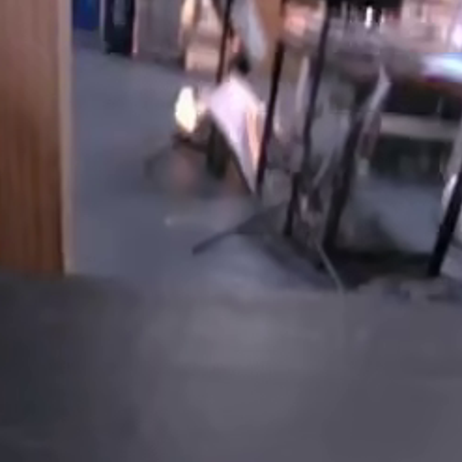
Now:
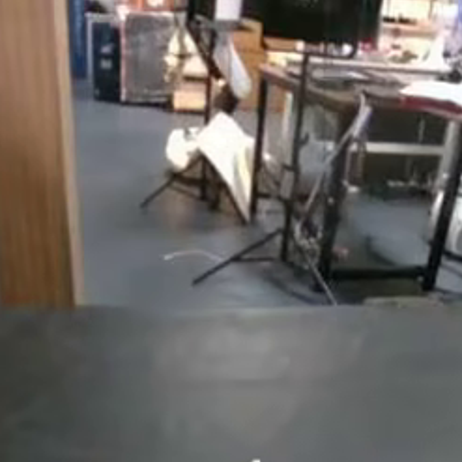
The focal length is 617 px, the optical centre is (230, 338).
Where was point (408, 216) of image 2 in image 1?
[419, 196]
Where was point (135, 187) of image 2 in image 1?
[139, 148]
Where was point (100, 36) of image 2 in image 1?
out of view
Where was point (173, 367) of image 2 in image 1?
[158, 350]
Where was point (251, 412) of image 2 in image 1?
[243, 410]
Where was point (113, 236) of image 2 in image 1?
[113, 196]
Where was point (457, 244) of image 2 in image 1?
out of view
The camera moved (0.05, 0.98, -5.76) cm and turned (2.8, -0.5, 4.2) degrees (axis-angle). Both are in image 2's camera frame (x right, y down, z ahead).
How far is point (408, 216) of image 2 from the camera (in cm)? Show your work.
In image 1: (419, 196)
Lens distortion: small
With the camera's turn undone = (419, 196) rotated by (-2.8, 0.5, -4.2) degrees = (413, 214)
Shift in x = 413 - 408 = 5 px, too small to triangulate
Estimated depth ≈ 349.9 cm
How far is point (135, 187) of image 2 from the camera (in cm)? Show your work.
In image 1: (139, 148)
Lens distortion: small
With the camera's turn undone = (139, 148) rotated by (-2.8, 0.5, -4.2) degrees = (133, 188)
Shift in x = 133 - 135 = -2 px, too small to triangulate
Estimated depth ≈ 364.3 cm
